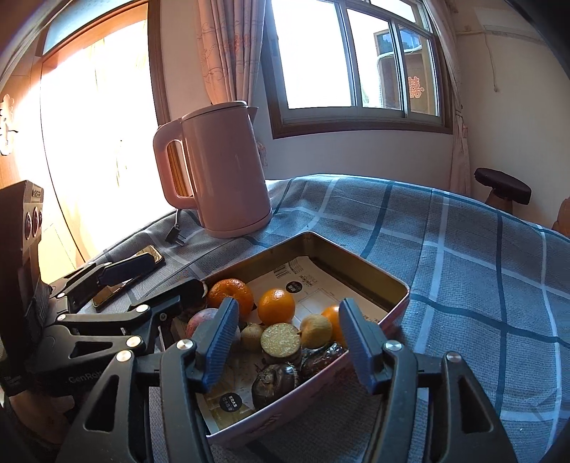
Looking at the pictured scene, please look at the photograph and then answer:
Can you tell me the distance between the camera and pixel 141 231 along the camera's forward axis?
388 mm

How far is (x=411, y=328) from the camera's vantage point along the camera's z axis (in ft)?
0.57

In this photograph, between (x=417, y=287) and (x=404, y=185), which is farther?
(x=404, y=185)

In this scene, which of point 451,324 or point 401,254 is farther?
point 401,254

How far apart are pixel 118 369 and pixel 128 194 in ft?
6.86

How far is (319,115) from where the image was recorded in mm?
1103

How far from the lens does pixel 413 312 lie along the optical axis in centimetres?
19.0

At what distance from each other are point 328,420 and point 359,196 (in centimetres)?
33.1

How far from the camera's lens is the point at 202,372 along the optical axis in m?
0.07

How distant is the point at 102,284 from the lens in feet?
0.44

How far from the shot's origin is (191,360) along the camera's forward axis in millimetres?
72

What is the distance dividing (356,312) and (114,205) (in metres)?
2.18

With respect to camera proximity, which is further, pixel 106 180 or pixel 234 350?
pixel 106 180

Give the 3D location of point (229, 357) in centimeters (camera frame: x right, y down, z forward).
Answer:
(-5.3, 10.4, 18.0)

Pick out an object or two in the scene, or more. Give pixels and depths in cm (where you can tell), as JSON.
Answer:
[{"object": "cut brown fruit", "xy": [280, 338], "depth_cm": 16.2}, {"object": "pink kettle", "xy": [221, 171], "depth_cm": 33.2}, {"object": "phone", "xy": [156, 254]}, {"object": "purple passion fruit", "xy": [203, 319]}, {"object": "metal tin", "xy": [356, 262], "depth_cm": 21.7}, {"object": "pale yellow fruit", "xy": [315, 330], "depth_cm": 15.6}]

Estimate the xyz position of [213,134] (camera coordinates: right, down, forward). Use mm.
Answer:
(-115, -173, 298)

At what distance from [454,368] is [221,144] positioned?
14.57 inches

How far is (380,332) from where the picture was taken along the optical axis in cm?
8.7
